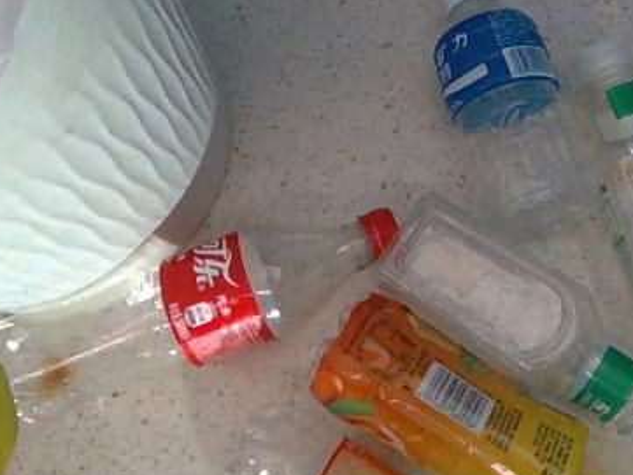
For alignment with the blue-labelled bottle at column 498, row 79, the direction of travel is right.
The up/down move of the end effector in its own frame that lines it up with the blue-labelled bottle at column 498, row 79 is 6.1 cm down.
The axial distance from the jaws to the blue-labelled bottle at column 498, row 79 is 27.5 cm.
